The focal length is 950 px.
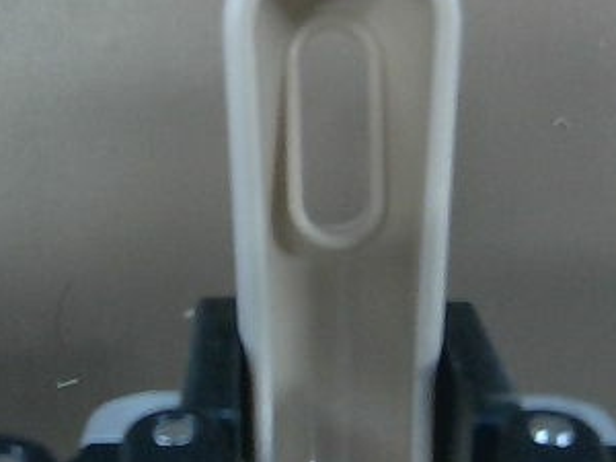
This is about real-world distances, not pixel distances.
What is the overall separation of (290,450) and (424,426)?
0.091 feet

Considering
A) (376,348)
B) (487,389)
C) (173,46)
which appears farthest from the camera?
(173,46)

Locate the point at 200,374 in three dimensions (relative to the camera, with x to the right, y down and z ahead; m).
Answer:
(-0.015, 0.019, 0.130)

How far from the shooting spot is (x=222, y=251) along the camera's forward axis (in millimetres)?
238

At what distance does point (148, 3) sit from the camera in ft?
0.759

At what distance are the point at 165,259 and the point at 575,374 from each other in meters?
0.106

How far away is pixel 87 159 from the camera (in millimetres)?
235

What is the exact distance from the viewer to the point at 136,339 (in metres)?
0.240

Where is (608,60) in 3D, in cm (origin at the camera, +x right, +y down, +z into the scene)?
(7.5, -4.3, 23.9)

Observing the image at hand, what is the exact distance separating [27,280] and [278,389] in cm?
9.8

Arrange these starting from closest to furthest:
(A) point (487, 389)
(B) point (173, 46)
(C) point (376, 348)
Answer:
(A) point (487, 389), (C) point (376, 348), (B) point (173, 46)

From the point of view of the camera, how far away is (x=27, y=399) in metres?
0.240

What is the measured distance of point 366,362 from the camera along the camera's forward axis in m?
0.165

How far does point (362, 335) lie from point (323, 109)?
2.95 inches

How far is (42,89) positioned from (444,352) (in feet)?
0.440

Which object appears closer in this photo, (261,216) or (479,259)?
(261,216)

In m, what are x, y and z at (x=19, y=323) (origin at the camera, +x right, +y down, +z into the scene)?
(-0.072, 0.023, 0.238)

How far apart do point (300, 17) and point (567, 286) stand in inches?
4.79

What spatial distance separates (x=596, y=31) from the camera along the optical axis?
23.8cm

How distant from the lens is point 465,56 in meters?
0.237

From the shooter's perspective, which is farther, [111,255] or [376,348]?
[111,255]

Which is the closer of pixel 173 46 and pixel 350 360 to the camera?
pixel 350 360

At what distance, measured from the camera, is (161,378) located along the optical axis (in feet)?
0.792
